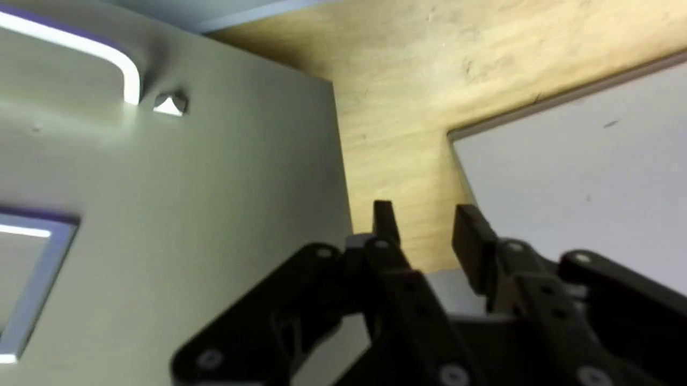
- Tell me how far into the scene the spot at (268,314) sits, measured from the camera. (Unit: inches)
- 3.8 inches
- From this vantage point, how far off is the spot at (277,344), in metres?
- 0.095 metres
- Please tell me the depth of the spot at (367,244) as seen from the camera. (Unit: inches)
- 5.1 inches
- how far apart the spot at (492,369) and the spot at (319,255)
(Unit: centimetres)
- 6.1 centimetres
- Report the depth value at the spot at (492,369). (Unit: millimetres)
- 81 millimetres
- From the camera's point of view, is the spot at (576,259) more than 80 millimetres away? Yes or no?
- Yes
